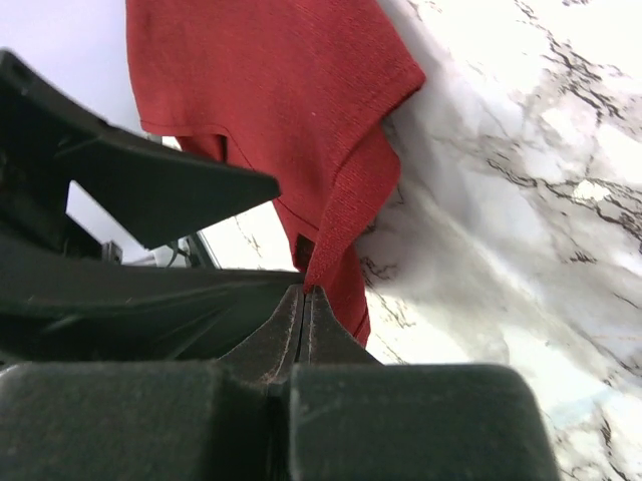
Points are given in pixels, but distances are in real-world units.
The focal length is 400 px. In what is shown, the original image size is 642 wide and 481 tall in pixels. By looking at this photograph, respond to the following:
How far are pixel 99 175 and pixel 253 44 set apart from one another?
4.64 inches

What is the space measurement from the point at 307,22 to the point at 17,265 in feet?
0.49

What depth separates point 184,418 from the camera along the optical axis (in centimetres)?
3.2

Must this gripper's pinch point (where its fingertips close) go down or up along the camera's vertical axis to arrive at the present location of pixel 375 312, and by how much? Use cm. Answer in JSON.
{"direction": "down", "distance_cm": 2.1}

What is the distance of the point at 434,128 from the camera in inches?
6.65

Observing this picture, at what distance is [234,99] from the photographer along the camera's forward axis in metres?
0.26

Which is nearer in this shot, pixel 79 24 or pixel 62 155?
pixel 62 155

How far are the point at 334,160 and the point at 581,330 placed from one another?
0.11 meters

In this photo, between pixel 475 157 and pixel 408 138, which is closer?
pixel 475 157

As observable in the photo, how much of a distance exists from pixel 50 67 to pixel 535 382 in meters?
0.58

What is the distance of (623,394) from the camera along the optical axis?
0.13 meters

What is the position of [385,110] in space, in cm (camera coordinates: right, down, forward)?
(2.4, -5.2, 15.5)

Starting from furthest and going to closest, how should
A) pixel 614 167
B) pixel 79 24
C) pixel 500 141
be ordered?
pixel 79 24, pixel 500 141, pixel 614 167

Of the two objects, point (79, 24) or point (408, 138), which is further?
point (79, 24)

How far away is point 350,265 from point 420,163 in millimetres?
56

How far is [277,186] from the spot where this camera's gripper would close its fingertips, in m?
0.07

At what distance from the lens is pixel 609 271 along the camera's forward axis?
0.13m

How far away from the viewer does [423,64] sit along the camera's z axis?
16.6cm

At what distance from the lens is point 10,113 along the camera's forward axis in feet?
0.46

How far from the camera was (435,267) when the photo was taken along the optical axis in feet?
0.61

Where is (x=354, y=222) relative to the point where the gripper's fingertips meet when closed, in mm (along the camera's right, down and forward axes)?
(18, -27, 1)

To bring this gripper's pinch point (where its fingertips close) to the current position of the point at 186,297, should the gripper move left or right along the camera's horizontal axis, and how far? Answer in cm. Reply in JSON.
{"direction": "left", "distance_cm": 3.7}

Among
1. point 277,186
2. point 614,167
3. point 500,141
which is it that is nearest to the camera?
point 614,167

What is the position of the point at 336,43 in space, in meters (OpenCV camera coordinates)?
(0.005, -0.084, 0.166)

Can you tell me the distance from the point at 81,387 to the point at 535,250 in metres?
0.15

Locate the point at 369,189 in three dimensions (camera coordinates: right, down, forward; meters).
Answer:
(0.018, -0.021, 0.153)

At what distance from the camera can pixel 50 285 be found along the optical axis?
9.9 centimetres
